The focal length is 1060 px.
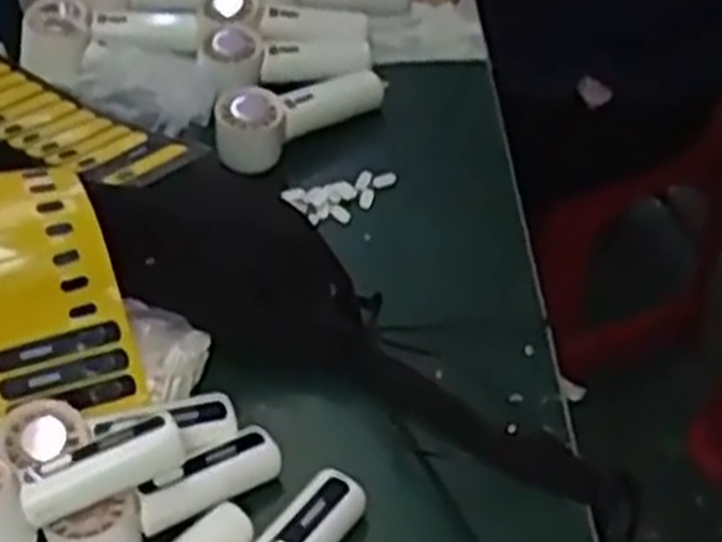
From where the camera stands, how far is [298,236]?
0.76m

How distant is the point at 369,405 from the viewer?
75.0 cm

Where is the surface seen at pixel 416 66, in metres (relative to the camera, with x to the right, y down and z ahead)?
(0.052, -0.192, 1.006)

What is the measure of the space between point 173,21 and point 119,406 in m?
0.41

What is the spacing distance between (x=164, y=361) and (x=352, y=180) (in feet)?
0.80

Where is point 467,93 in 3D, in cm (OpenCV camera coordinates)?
(9.7, -16.3, 98.2)

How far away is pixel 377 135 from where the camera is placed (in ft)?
3.06

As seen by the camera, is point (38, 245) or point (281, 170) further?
point (281, 170)

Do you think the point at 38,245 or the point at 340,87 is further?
the point at 340,87

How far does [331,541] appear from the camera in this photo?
2.186 ft

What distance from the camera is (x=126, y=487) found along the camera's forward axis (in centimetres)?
64.4

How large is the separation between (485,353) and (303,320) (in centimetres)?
13.5

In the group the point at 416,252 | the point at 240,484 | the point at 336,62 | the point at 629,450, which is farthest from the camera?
the point at 629,450

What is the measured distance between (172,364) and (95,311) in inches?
2.63

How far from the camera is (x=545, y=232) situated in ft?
4.56

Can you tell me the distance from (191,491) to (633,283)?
1.06m

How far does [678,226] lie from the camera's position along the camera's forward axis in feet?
5.07

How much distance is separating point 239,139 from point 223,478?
30.4 cm

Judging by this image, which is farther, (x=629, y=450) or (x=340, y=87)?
(x=629, y=450)

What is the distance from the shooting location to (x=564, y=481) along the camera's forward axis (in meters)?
0.72

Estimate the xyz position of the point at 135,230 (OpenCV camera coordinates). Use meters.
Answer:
(-0.161, -0.029, 0.749)

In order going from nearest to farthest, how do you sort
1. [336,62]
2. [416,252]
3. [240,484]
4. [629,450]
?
[240,484]
[416,252]
[336,62]
[629,450]

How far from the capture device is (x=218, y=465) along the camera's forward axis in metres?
0.69
